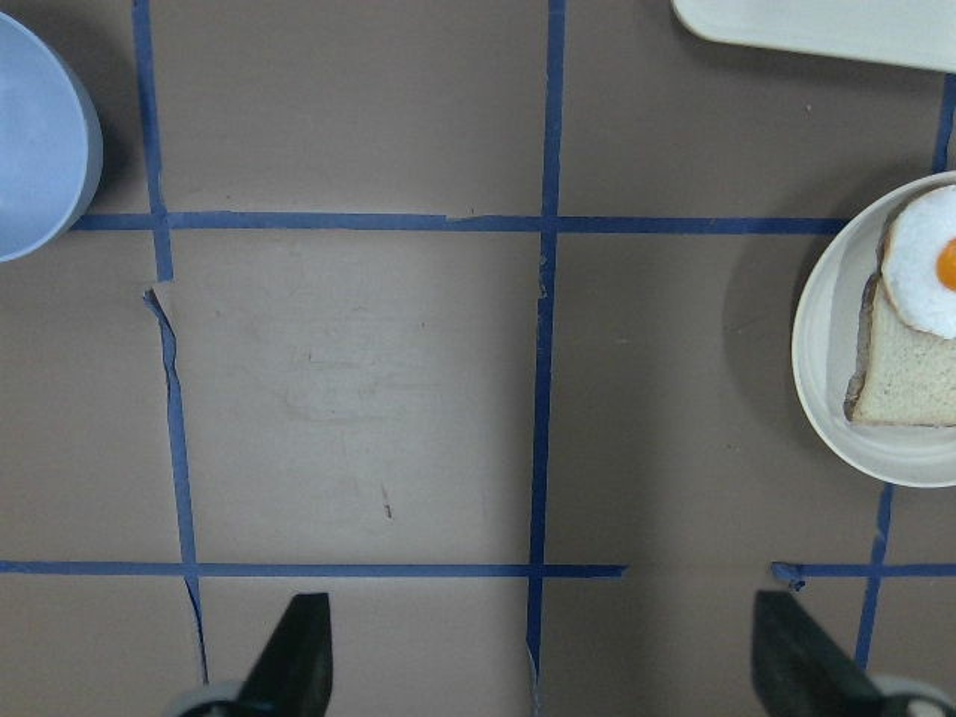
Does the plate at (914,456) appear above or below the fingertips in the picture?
Above
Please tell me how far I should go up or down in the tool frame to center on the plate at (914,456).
Down: 3.9 centimetres
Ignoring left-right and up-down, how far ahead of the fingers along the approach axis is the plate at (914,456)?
Around 29.7 centimetres
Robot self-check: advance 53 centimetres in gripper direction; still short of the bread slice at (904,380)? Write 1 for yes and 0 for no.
0
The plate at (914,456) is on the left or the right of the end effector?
Right
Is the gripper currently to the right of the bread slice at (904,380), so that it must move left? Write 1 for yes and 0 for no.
0
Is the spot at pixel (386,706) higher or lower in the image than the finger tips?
Lower
